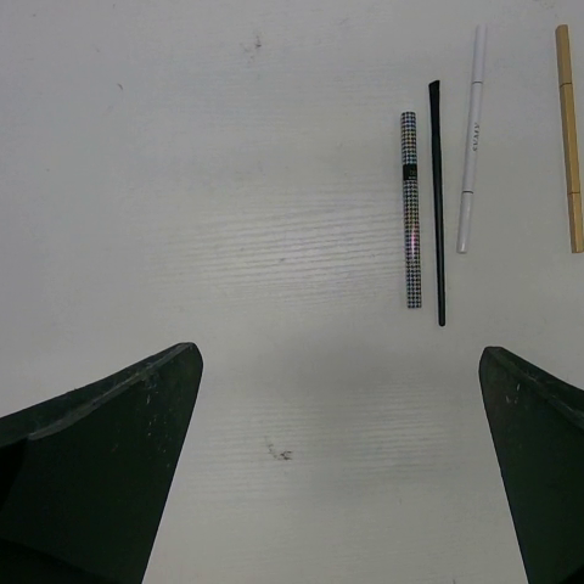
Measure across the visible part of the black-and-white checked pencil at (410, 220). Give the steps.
Actual size ~ 12.7 cm
Opposite edges: (407, 112), (414, 308)
Size in the image = sqrt((414 - 407)**2 + (308 - 112)**2) = 196 px
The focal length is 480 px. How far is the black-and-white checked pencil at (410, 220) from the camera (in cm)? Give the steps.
Depth = focal length * actual size / size in the image = 480 * 12.7 / 196 = 31.1 cm
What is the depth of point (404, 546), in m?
0.317
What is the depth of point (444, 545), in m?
0.318
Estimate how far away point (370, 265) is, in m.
0.315
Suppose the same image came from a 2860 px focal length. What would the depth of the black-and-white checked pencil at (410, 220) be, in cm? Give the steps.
Depth = focal length * actual size / size in the image = 2860 * 12.7 / 196 = 185.3 cm
